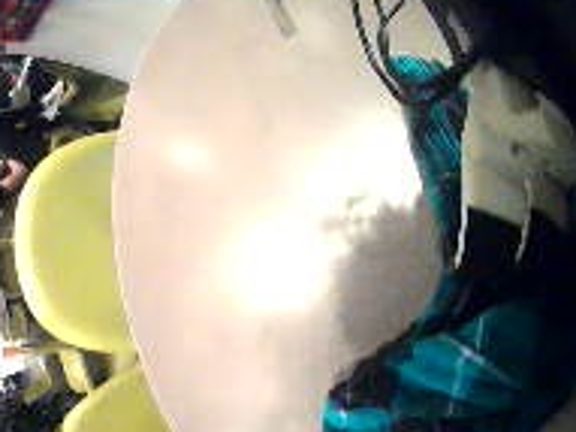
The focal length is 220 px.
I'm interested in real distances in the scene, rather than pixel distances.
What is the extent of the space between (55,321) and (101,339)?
0.085 m

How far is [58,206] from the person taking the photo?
26.5 cm

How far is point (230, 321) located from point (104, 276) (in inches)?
11.55

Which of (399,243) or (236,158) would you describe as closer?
(399,243)

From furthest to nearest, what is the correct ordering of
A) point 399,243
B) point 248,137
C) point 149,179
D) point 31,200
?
point 31,200 > point 149,179 > point 248,137 > point 399,243

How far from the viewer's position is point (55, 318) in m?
0.201

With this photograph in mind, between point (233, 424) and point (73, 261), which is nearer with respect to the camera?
point (233, 424)

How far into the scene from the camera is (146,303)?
0.177 meters

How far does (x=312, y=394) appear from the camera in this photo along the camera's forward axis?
12.0 centimetres

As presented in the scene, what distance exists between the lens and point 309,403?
119 millimetres

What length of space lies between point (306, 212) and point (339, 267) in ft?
0.122

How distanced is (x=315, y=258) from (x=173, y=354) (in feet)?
0.507

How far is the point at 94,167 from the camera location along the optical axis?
1.045 feet

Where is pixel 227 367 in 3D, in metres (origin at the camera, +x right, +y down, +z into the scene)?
(-0.041, 0.113, 0.141)

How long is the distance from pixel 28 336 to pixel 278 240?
3428mm

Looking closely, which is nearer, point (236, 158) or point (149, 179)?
point (236, 158)

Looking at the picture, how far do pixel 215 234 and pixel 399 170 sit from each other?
4.90 inches

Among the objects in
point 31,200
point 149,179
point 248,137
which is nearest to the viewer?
point 248,137

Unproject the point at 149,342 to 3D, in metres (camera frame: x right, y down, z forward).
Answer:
(-0.136, 0.120, 0.170)

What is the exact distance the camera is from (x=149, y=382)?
164mm

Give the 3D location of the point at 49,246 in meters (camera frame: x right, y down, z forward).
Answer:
(-0.373, 0.009, 0.239)

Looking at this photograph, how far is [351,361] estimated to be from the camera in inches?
4.67

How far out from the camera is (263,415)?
0.125 m
